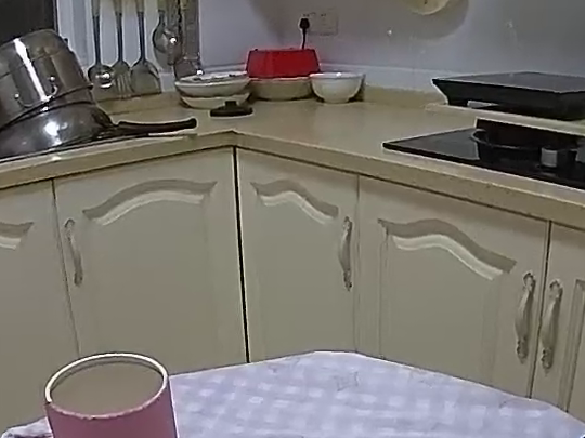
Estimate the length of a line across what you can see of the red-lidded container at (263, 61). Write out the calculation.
Real span: about 21.5 cm
Opposite edges: (247, 64), (317, 62)
Apparent span = sqrt((317 - 247)^2 + (64 - 62)^2) = 70 px
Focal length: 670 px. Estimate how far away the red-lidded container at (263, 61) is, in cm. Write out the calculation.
Distance from the camera = focal length * real span / apparent span = 670 * 21.5 / 70 = 205.8 cm
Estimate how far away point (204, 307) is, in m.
1.580
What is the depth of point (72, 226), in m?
1.311
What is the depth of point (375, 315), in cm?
126.3
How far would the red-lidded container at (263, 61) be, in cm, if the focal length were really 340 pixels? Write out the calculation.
Distance from the camera = focal length * real span / apparent span = 340 * 21.5 / 70 = 104.4 cm
